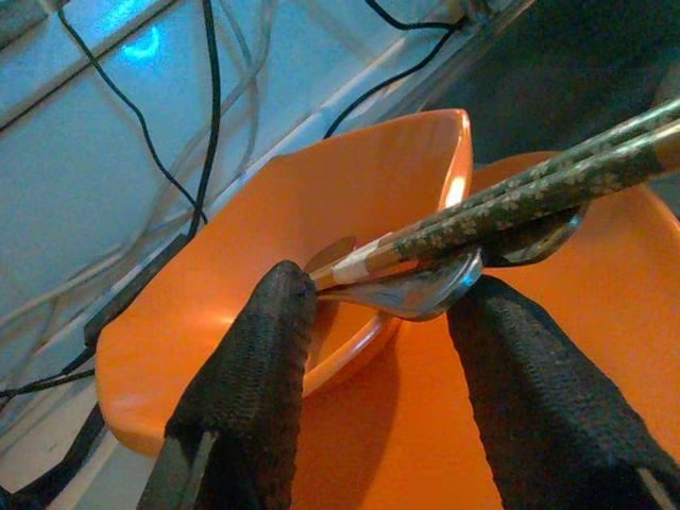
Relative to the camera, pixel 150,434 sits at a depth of 134 mm.
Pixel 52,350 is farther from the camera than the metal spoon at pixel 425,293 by 312 mm.
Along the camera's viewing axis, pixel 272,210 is 263 mm out.
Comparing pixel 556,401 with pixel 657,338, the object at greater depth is pixel 657,338.
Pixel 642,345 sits 128 mm from the camera.
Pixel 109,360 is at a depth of 188 mm.
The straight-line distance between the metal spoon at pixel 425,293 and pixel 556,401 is 37 mm.
